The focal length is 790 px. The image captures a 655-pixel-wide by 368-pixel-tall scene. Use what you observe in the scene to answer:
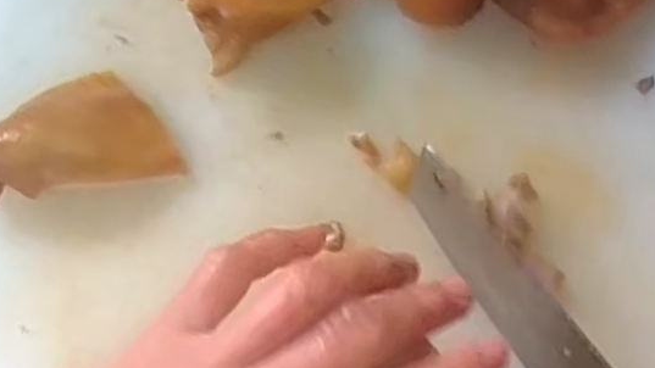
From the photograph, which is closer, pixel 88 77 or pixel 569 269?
pixel 569 269

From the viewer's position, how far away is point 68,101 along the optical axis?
34.1cm

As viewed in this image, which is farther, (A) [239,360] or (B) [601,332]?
(B) [601,332]

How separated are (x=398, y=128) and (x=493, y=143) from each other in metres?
0.044

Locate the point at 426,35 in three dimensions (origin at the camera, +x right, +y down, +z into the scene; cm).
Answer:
(4.8, -7.1, 37.4)

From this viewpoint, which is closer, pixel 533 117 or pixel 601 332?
pixel 601 332

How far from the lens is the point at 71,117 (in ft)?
1.102

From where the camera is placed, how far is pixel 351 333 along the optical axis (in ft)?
0.789

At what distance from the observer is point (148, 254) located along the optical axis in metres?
0.339

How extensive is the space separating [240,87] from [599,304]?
7.38 inches

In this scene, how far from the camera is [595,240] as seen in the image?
0.330 m

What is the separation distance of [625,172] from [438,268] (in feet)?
0.323

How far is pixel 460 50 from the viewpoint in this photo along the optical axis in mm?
371

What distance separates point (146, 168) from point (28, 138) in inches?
1.87

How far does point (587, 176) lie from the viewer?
1.123 ft

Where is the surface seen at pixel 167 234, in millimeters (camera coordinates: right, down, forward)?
(-67, 21, 341)

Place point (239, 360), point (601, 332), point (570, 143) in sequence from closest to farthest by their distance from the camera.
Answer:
point (239, 360), point (601, 332), point (570, 143)

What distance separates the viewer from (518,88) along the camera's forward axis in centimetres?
36.3

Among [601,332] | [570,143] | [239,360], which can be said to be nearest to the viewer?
[239,360]

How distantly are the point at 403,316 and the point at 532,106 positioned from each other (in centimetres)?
15.1

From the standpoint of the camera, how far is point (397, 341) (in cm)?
24.6

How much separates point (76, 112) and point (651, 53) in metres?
0.261

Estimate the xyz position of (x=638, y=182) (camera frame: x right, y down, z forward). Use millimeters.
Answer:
(139, -1, 341)
